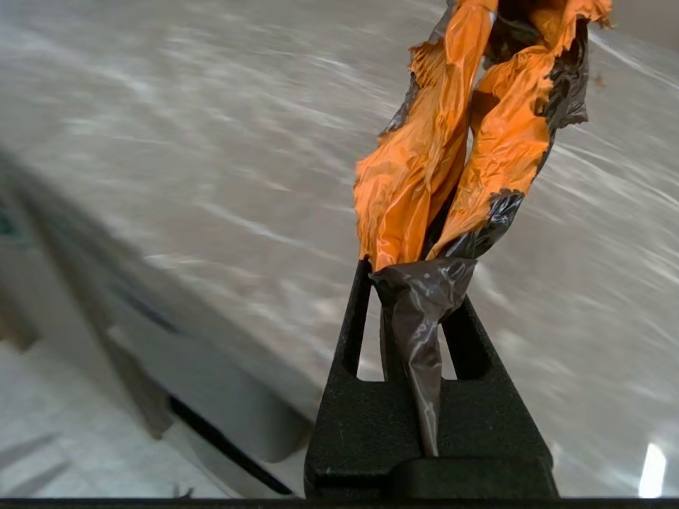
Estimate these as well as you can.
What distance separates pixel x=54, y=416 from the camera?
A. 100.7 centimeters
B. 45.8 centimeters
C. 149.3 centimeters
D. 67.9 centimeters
A.
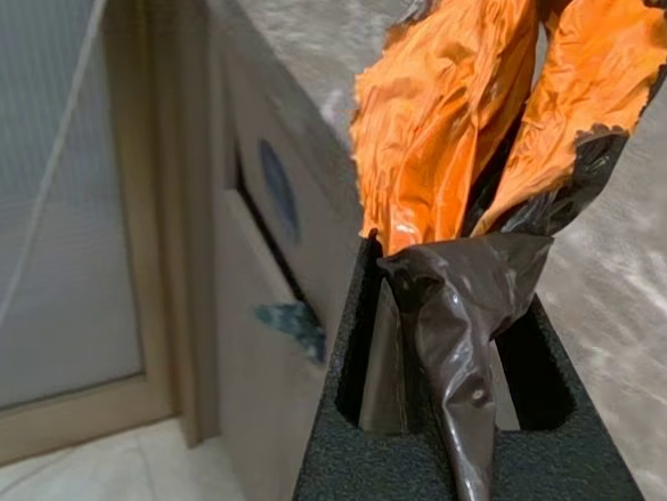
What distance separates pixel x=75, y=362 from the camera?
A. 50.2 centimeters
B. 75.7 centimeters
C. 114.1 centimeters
C.
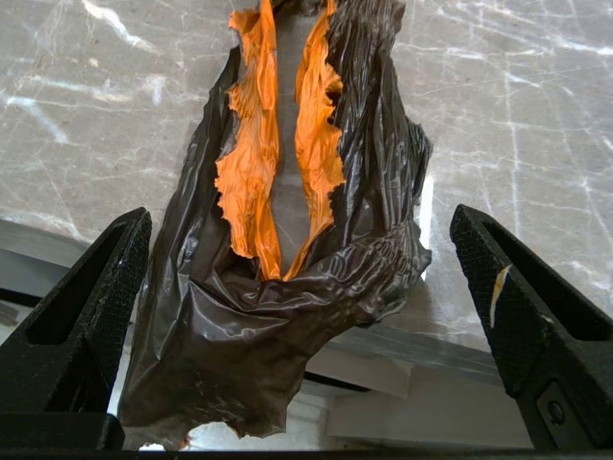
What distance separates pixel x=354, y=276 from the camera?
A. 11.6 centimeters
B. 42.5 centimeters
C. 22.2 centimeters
A.
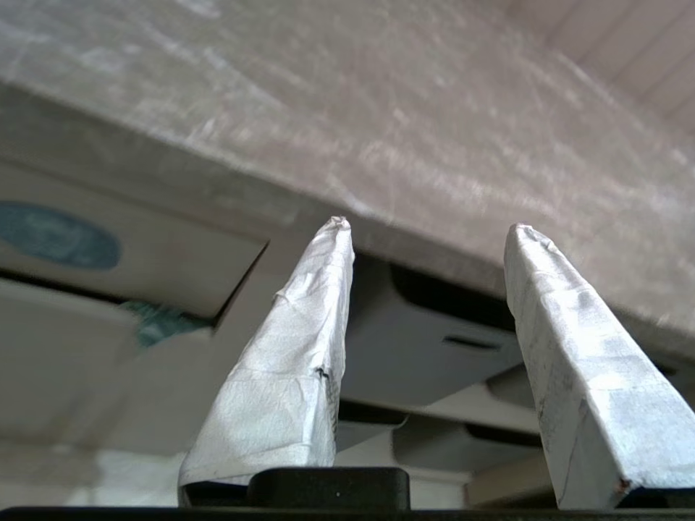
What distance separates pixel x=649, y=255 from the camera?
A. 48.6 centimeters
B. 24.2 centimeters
A.
